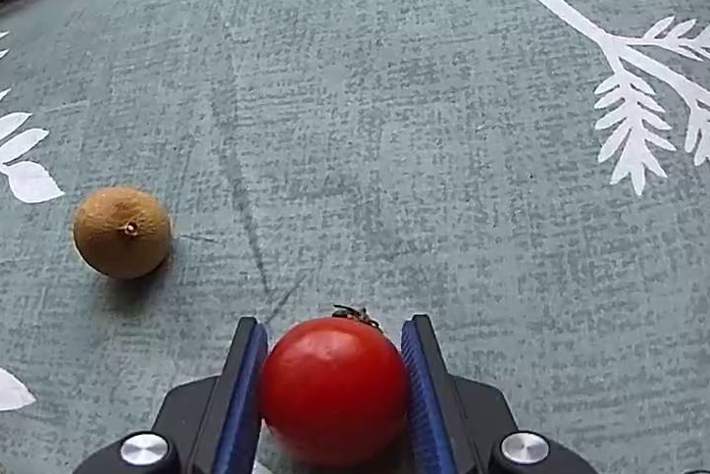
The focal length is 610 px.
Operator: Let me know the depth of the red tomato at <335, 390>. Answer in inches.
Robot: It's about 4.1 in away.
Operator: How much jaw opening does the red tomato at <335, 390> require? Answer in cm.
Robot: Close to 2.9 cm.
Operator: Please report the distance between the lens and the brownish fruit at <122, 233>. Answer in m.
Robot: 0.159 m or so.
